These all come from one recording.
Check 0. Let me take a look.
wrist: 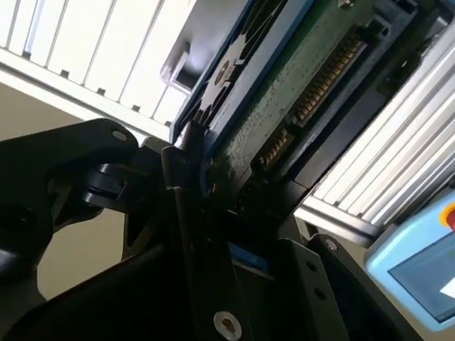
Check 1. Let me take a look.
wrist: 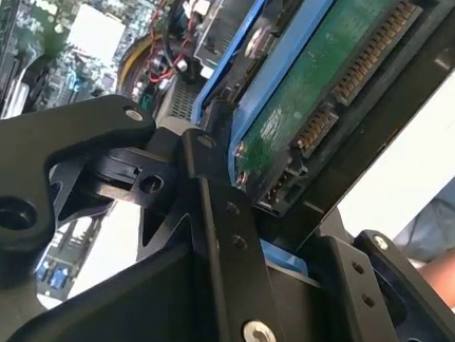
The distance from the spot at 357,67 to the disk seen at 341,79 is 0.2 in.
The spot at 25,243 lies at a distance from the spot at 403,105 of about 3.1 in.
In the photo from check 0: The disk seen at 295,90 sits 3.9 in from the camera.
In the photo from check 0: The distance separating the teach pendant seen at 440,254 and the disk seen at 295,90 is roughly 18.4 in.
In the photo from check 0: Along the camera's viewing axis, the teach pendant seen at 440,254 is 18.6 in out.
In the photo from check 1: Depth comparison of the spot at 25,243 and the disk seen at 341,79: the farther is the disk seen at 341,79.
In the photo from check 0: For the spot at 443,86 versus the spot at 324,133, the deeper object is the spot at 443,86.
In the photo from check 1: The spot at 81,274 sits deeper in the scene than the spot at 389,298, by 11.2 in.
